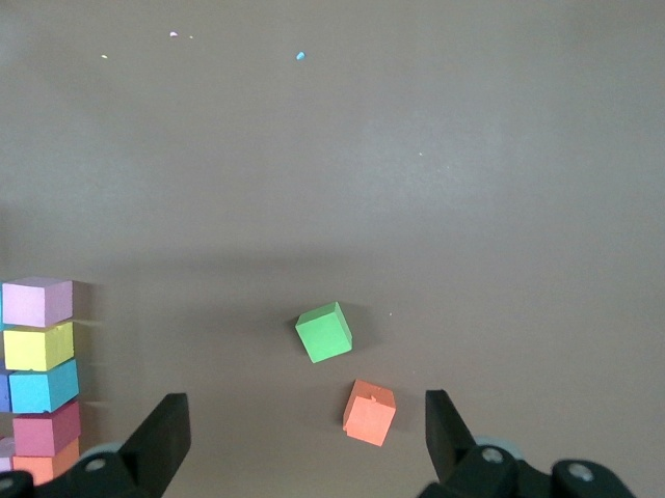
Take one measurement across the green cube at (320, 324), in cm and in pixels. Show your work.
Real size ≈ 7.4 cm
Endpoints: (314, 308), (332, 356)
Size in the image = sqrt((332 - 314)^2 + (356 - 308)^2) = 51 px
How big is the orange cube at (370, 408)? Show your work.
Real size ≈ 8.1 cm
Endpoints: (360, 440), (378, 386)
Size in the image = sqrt((378 - 360)^2 + (440 - 386)^2) = 57 px
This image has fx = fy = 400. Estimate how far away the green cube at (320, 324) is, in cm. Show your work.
Depth = focal length * real size / size in the image = 400 * 7.4 / 51 = 58.0 cm
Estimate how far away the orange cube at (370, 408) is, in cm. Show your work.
Depth = focal length * real size / size in the image = 400 * 8.1 / 57 = 56.8 cm
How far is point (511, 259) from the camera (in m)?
0.59
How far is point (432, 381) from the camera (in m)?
0.62
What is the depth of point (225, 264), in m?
0.61
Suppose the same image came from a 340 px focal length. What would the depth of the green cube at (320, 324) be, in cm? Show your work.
Depth = focal length * real size / size in the image = 340 * 7.4 / 51 = 49.3 cm
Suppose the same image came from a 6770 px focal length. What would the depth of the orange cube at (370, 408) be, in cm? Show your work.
Depth = focal length * real size / size in the image = 6770 * 8.1 / 57 = 962.1 cm
